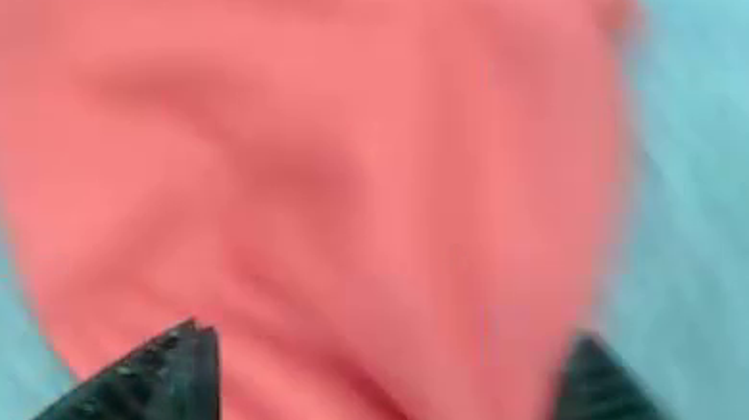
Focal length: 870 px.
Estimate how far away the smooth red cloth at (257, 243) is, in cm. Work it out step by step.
True span: about 16.3 cm
Edges: (10, 243), (607, 243)
Span in pixels = 607 - 10 = 597 px
Distance = focal length * true span / span in pixels = 870 * 16.3 / 597 = 23.8 cm
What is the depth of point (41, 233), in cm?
23.0
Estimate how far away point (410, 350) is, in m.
0.242
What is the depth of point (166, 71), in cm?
22.1
